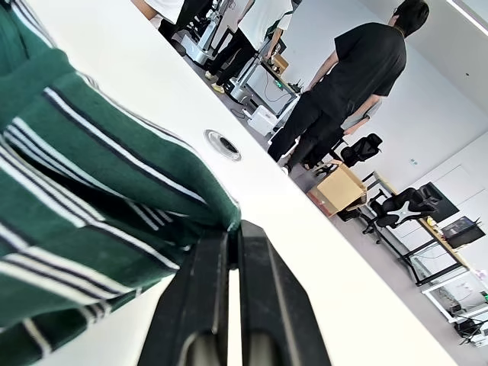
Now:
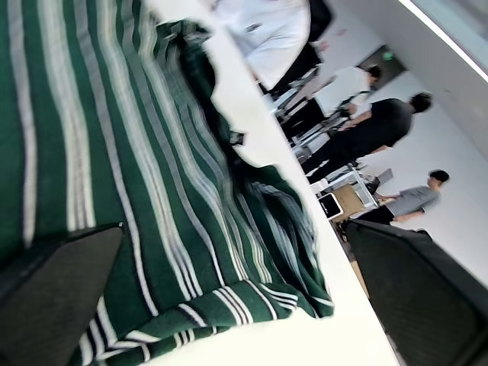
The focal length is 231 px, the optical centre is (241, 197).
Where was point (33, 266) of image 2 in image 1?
on the gripper
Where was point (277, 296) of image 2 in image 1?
moved
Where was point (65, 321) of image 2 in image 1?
on the gripper
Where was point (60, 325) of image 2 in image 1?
on the gripper
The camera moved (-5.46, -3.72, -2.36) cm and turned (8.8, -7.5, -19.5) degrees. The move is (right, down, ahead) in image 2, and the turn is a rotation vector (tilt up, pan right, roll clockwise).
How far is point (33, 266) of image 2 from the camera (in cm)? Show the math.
In image 1: it moves with the camera, so can't triangulate
Depth ~ 6.1 cm
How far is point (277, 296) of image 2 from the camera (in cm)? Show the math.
In image 1: it moved, so can't triangulate
Depth ~ 18.3 cm
